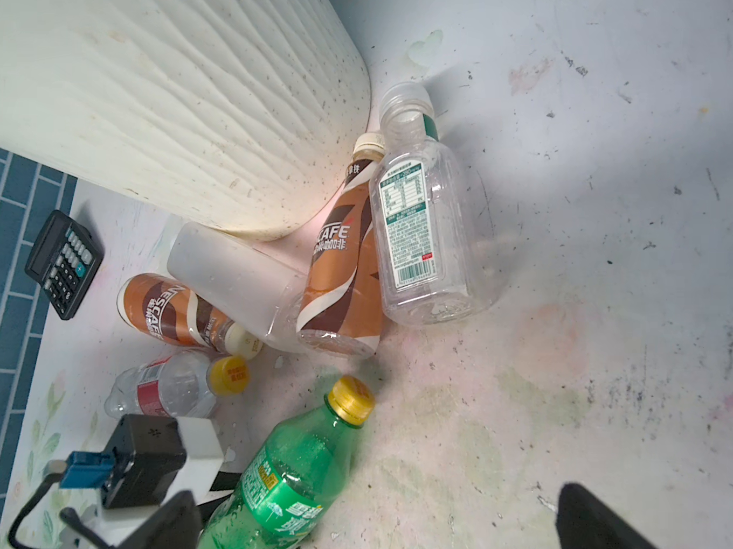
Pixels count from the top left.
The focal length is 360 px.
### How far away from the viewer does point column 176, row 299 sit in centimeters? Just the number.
34.9

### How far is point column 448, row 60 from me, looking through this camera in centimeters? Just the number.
31.7

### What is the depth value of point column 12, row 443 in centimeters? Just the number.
61.5

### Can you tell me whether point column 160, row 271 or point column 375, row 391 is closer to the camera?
point column 375, row 391

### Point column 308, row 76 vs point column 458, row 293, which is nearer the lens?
point column 458, row 293

